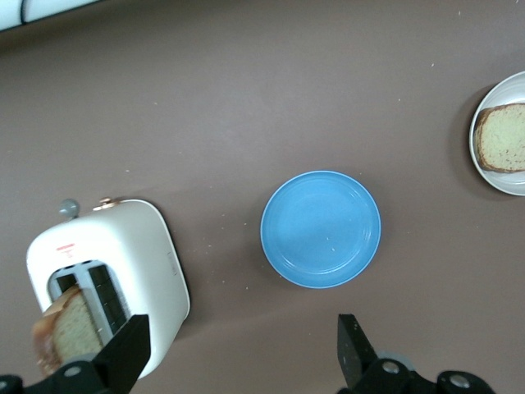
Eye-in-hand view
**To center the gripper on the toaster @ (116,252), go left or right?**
left

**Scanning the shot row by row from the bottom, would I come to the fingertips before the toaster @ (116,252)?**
yes

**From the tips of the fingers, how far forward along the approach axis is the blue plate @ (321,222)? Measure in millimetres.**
374 millimetres

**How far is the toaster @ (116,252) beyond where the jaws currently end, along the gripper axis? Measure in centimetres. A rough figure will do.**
22 centimetres

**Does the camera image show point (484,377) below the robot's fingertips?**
yes

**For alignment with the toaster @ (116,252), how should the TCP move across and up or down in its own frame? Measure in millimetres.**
left by 172 millimetres, down by 20 millimetres

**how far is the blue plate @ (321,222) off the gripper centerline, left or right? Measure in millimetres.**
right by 105 millimetres

